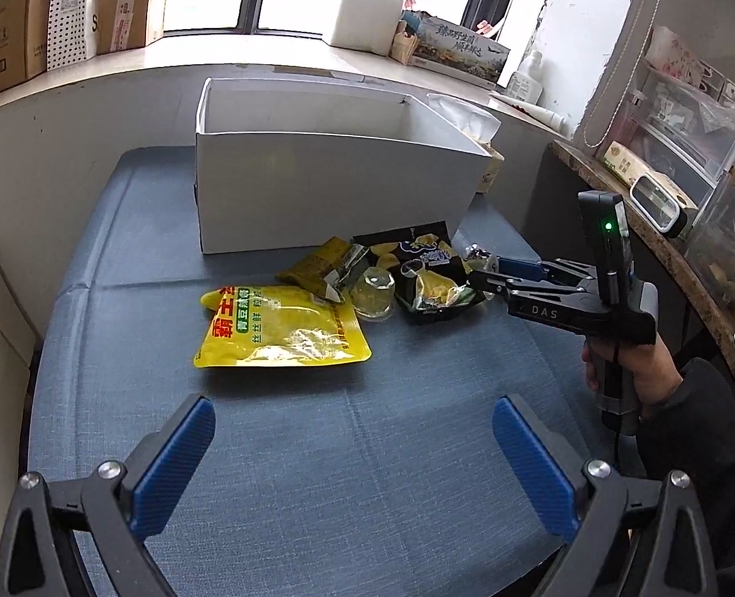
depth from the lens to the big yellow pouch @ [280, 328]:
9.3 inches.
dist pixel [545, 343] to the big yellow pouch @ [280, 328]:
10.8 inches.
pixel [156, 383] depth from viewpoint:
7.8 inches.
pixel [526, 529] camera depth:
7.5 inches.
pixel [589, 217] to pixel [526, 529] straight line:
9.2 inches.
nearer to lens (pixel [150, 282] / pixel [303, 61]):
Pixel [150, 282].
